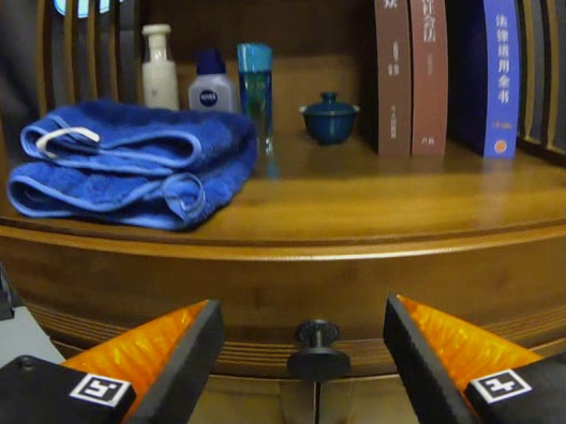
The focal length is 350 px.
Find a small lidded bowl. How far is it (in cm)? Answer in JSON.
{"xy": [328, 119], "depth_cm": 39.8}
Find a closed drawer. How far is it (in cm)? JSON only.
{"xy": [315, 284], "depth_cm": 18.9}
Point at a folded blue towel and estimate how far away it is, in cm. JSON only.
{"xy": [132, 161], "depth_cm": 21.8}
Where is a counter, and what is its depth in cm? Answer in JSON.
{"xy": [422, 200], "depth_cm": 24.2}
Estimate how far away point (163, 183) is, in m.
0.209
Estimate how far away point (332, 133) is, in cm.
40.9
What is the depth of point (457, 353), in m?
0.088
